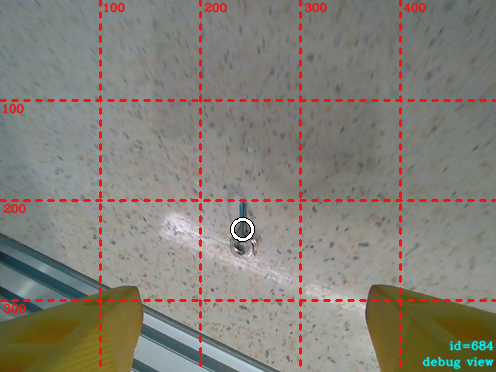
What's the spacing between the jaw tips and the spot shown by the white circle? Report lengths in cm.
9.7 centimetres
